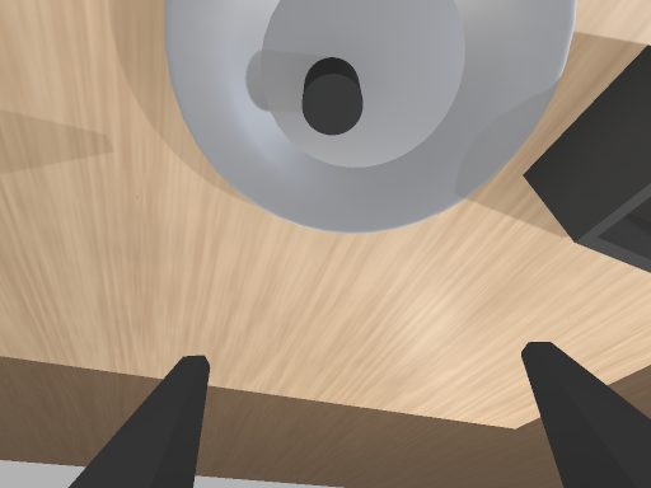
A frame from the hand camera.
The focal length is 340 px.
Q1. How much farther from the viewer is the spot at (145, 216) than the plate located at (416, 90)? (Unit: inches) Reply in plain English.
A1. The spot at (145, 216) sits deeper in the scene than the plate located at (416, 90), by 2.5 inches.

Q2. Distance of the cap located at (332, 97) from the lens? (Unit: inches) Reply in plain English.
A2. Seen from the camera, the cap located at (332, 97) lies at a depth of 6.2 inches.

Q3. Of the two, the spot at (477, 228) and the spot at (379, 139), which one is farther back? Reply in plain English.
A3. Comparing how far the spot at (477, 228) and the spot at (379, 139) are from the camera, the farther is the spot at (477, 228).

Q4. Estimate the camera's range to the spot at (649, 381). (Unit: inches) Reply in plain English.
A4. The depth at the spot at (649, 381) is 80.0 inches.

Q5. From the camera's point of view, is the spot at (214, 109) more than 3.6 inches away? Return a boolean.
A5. True

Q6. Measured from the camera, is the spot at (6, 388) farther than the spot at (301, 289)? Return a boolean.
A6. True

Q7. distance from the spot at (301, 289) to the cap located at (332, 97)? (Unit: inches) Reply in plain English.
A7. From the spot at (301, 289) to the cap located at (332, 97) it is 7.0 inches.

